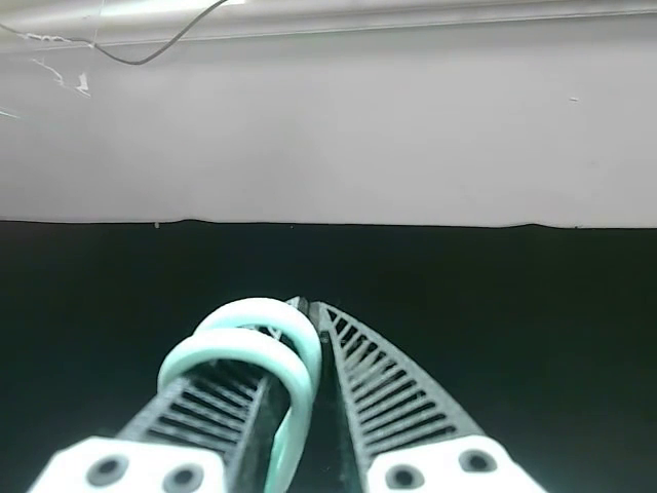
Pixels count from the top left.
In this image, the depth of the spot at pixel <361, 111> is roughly 357 mm.
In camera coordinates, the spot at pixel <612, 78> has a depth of 321 mm.
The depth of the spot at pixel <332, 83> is 339 mm.
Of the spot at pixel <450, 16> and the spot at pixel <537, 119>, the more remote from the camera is the spot at pixel <537, 119>.
